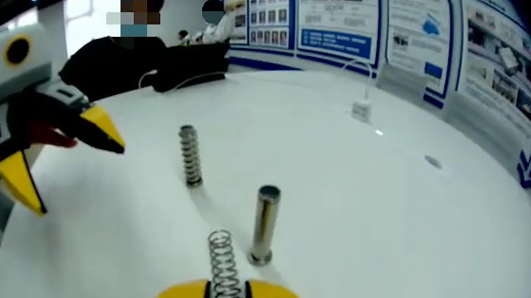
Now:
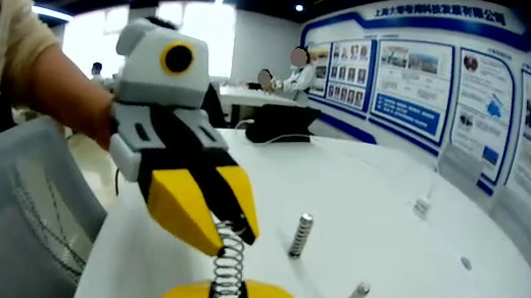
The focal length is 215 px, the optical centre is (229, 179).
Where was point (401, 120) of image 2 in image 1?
[331, 50]
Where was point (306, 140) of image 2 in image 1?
[221, 77]
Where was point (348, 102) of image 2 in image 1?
[273, 43]
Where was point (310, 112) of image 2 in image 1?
[220, 48]
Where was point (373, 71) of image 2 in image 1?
[294, 9]
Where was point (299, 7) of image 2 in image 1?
out of view
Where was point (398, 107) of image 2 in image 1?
[326, 38]
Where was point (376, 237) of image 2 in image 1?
[307, 145]
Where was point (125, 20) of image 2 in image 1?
[35, 23]
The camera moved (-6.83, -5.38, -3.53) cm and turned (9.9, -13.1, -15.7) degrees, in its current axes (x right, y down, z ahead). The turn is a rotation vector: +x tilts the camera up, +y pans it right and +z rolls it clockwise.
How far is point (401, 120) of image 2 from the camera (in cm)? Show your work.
Same point in image 1: (331, 50)
Lens distortion: too large to triangulate
Depth by eye: about 178.2 cm
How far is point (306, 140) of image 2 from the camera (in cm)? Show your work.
Same point in image 1: (221, 77)
Lens distortion: too large to triangulate
Depth by eye: about 68.5 cm
